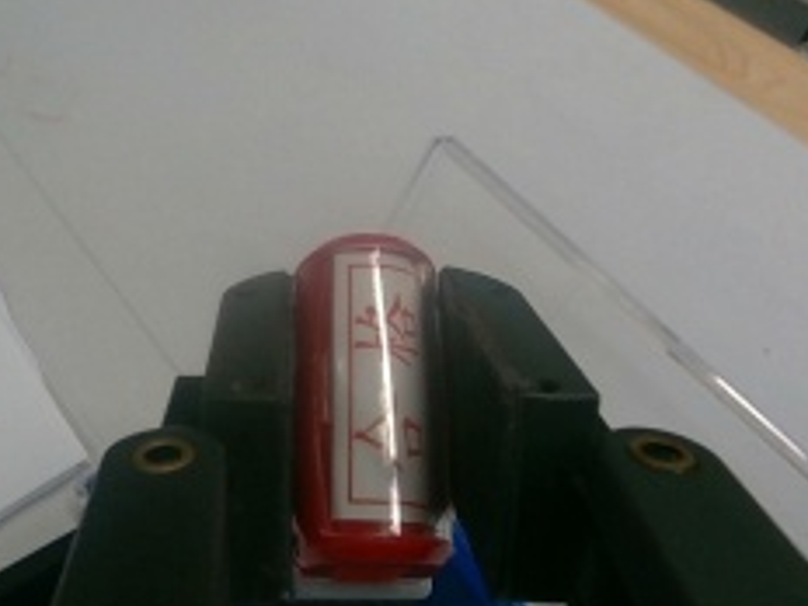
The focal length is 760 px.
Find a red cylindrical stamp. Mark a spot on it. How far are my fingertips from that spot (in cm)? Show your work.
Where the fingertips would meet: at (358, 335), depth ≈ 11.2 cm
Red cylindrical stamp: at (367, 437), depth ≈ 9.0 cm
Forward = object depth − fingertip depth = 9.0 − 11.2 = -2.2 cm
Right of the fingertips ≈ -0.1 cm
Down from the fingertips ≈ 1.1 cm
Straight-line distance = √(forward² + right² + down²) = √((-2.2)² + (-0.1)² + 1.1²) = 2.5 cm
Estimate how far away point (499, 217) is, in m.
0.31
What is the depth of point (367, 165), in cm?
32.0
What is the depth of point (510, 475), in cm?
7.5
